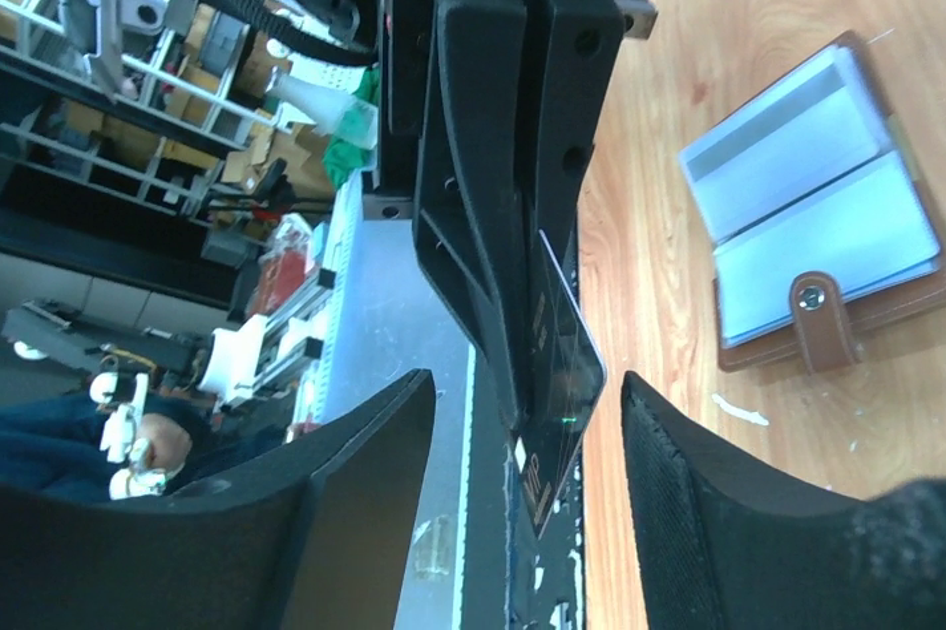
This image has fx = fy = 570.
Q1. Mirror this picture across its horizontal midline: is the brown card holder at (817, 336) now right or left of centre?
A1. right

Q2. If an object sitting exactly at the photo's centre swapped places with the brown card holder at (817, 336), which way would that object move, left or right?
A2. right

